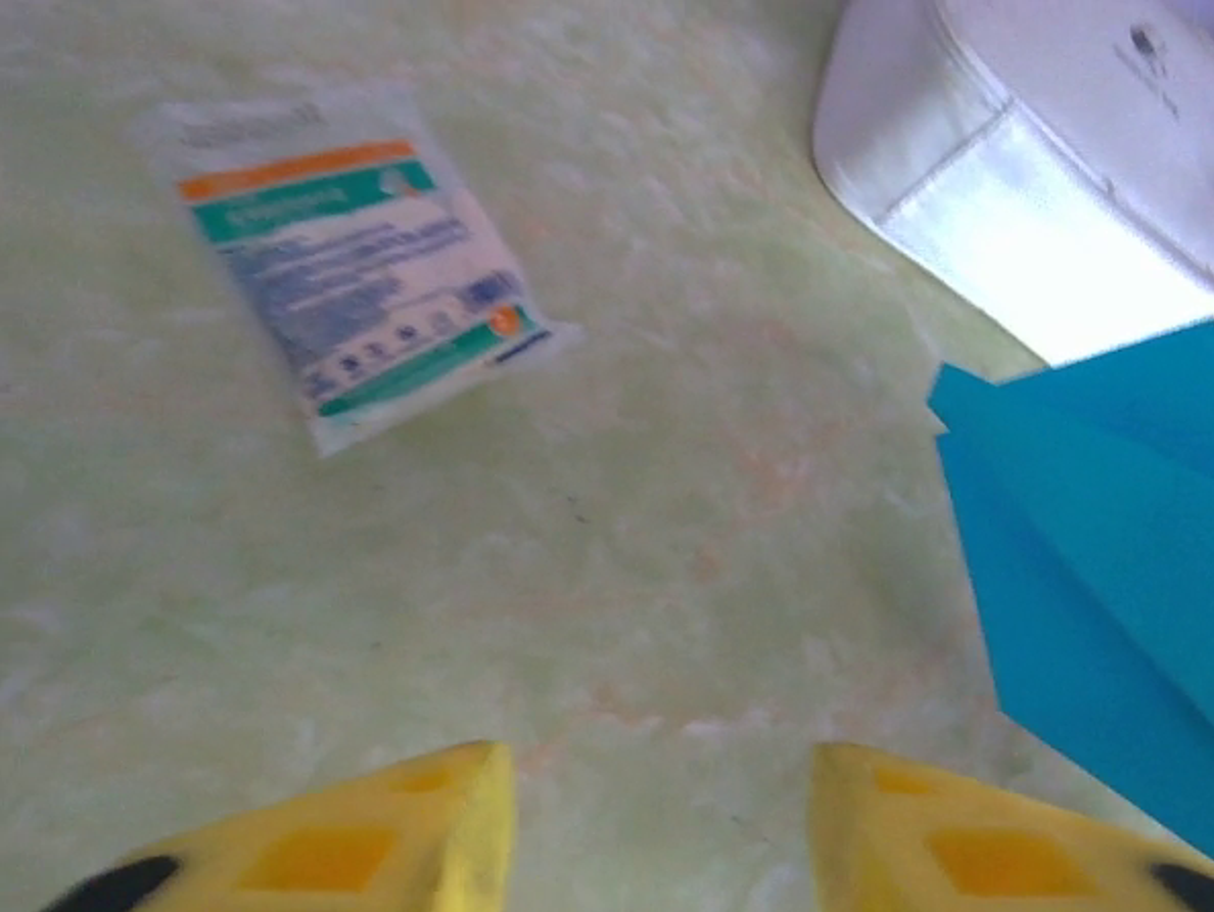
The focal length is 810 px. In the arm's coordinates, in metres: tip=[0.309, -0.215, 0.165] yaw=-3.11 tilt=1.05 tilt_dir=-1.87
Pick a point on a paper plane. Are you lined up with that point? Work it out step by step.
Paper plane: pixel (1141, 583)
Spot straight below the gripper: (381, 801)
Error right in the picture ≈ 0.173 m
Error up in the picture ≈ 0.059 m
Picture right, in the arm's axes = (cos(yaw), sin(yaw)) = (cos(-3.11), sin(-3.11)) = (-1.000, -0.032)
Picture up, in the arm's axes = (-sin(yaw), cos(yaw)) = (0.032, -1.000)
Move = error right · picture right + error up · picture up = 0.173 · (-1.000, -0.032) + 0.059 · (0.032, -1.000) = (-0.171, -0.065) m
Goal = tip + move = (0.309, -0.215) + (-0.171, -0.065) = (0.138, -0.280) m
Length of the move = √((-0.171)² + (-0.065)²) = 0.183 m
Lined up (within 0.02 m)? 0.183 ≥ 0.02, so no
